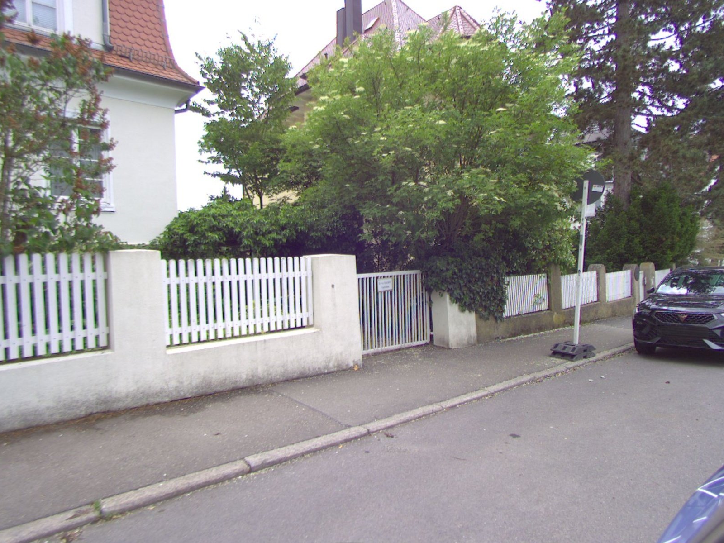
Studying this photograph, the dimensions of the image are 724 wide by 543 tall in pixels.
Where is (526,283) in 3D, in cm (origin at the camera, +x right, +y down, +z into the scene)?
(373, 26, 1027)

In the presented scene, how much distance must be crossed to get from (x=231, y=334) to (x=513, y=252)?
6.51 meters

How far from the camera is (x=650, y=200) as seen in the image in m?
17.6

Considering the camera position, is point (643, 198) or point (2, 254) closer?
point (2, 254)

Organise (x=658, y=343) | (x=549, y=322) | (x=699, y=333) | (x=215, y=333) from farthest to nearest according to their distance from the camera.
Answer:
(x=549, y=322) → (x=658, y=343) → (x=699, y=333) → (x=215, y=333)

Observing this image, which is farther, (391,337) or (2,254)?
(391,337)

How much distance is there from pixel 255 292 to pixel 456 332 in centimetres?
417

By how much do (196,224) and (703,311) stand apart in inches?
375

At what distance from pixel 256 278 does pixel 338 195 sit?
10.2 ft

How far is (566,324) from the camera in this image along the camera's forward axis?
36.7 feet

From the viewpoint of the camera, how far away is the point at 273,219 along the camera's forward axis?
847cm

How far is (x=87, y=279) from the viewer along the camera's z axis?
14.4ft

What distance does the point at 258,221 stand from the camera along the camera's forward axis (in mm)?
8240

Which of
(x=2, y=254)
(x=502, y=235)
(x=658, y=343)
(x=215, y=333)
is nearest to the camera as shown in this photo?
(x=2, y=254)

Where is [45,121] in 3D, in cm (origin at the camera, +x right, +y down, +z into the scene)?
(-254, -116, 353)

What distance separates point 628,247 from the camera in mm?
16917

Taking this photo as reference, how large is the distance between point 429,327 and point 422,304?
48 centimetres

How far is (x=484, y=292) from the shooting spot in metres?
8.79

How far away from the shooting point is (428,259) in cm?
832

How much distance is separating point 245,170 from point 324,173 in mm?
5288

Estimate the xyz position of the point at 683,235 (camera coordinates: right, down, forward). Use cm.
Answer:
(1172, -126, 1666)

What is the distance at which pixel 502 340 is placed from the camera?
29.6ft

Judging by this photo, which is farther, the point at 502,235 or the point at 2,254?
the point at 502,235
